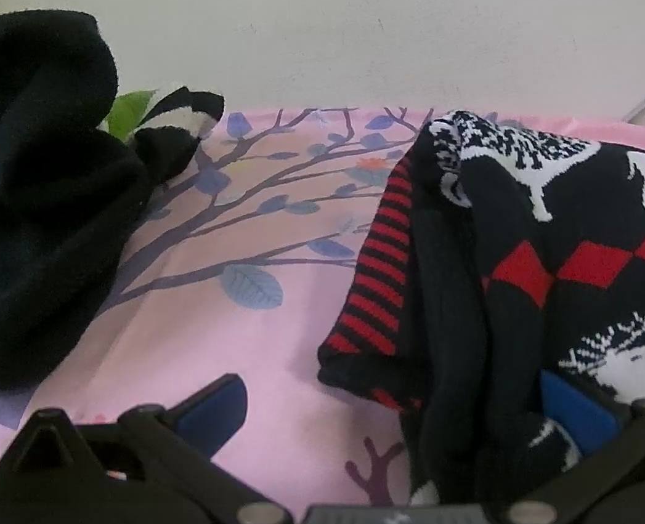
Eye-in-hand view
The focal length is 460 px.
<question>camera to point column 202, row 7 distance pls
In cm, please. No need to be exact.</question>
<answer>42 cm</answer>
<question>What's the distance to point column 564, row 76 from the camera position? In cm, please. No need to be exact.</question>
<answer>41 cm</answer>
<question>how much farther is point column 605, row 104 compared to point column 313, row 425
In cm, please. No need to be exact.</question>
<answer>24 cm</answer>
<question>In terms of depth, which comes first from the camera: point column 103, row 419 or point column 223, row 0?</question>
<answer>point column 103, row 419</answer>
